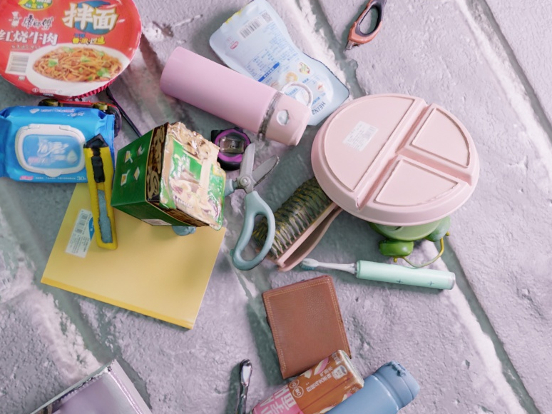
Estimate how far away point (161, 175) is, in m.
0.771
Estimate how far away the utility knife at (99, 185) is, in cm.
82.7
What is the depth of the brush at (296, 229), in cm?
89.4
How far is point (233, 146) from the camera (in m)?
0.875
